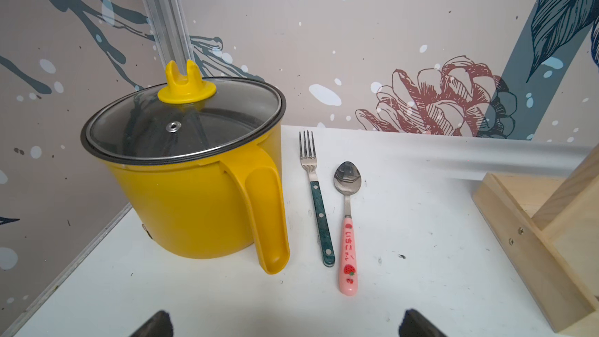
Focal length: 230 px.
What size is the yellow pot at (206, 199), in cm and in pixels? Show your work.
Real size ≈ 14.6 cm
Edges: (182, 82), (187, 257)
Size in the image = √((187 − 182)² + (257 − 82)²) = 175 px
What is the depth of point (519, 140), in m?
0.42
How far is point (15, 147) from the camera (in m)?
0.23
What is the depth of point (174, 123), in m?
0.17
